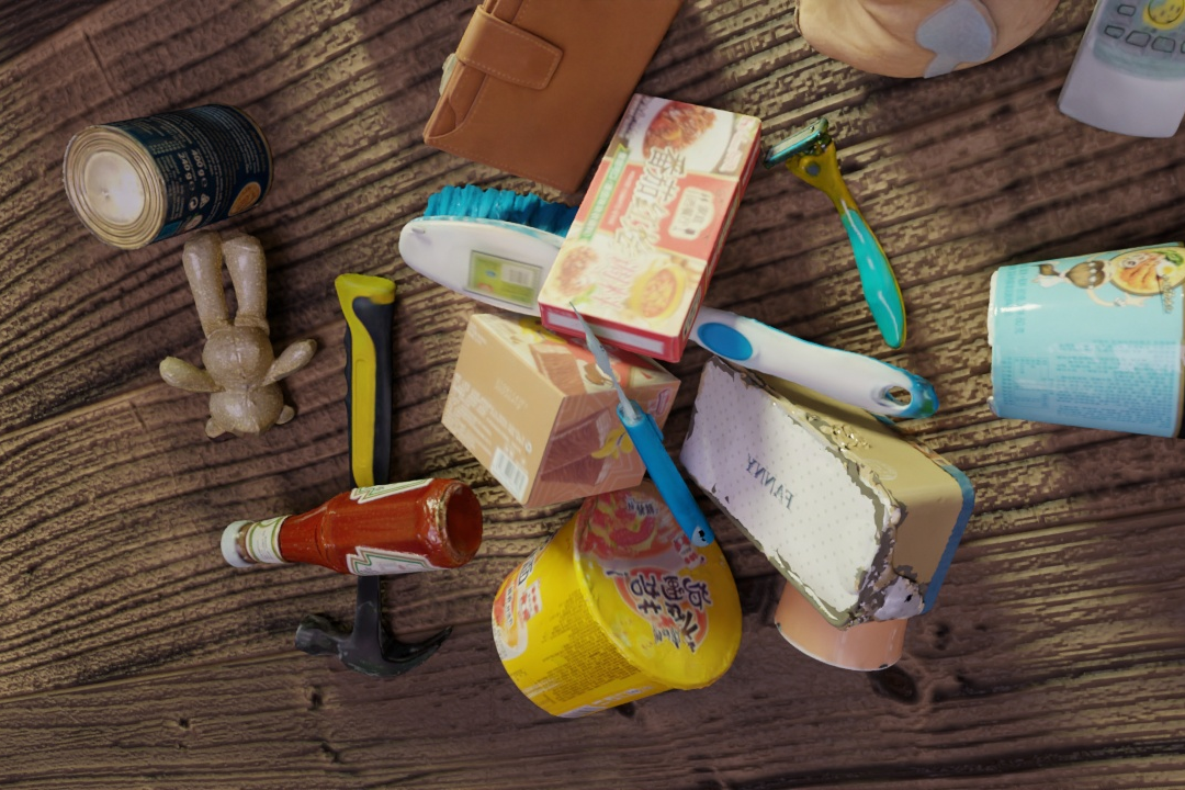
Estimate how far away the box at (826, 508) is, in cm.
55.0
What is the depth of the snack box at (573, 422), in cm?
59.8
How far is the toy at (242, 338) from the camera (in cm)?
69.8
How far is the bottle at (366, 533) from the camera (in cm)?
69.9
